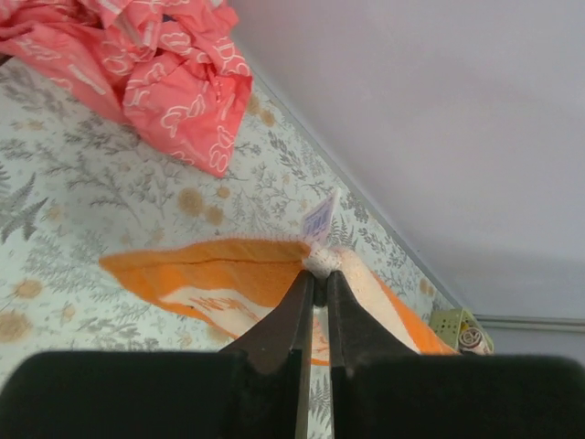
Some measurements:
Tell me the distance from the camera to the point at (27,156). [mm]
437 mm
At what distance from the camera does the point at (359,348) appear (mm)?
75 mm
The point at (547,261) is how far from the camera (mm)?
792 mm
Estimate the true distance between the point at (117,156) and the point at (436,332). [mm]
799 mm
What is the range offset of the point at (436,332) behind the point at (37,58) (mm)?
521 mm
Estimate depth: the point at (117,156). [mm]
500 mm
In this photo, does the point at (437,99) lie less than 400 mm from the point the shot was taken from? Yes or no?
no
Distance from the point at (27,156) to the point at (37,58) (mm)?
101 mm
